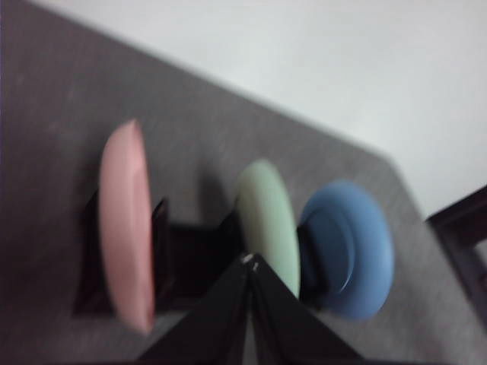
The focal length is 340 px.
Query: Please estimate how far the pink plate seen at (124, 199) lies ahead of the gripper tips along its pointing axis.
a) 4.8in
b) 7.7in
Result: a)
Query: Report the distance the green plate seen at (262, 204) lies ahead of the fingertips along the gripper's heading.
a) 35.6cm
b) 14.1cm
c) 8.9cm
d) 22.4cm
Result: d)
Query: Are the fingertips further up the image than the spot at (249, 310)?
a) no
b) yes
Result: b)
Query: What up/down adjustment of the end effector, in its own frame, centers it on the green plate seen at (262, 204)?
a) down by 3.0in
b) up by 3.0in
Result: a)
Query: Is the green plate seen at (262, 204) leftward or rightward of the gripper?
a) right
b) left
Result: a)
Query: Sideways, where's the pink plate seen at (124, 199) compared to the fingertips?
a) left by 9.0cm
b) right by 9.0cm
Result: a)
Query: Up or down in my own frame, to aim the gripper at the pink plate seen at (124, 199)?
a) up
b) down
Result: b)
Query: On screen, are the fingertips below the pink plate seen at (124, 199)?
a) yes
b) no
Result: a)
